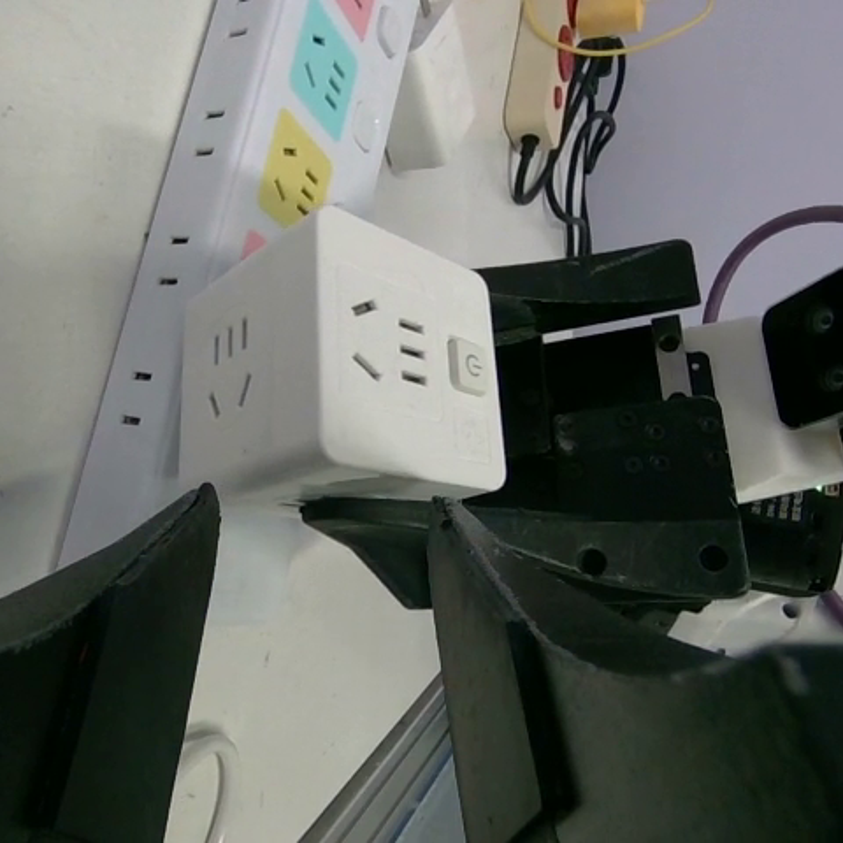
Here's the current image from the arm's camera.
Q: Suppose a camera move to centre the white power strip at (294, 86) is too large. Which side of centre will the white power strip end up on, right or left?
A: right
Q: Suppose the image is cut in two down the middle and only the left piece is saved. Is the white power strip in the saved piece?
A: yes
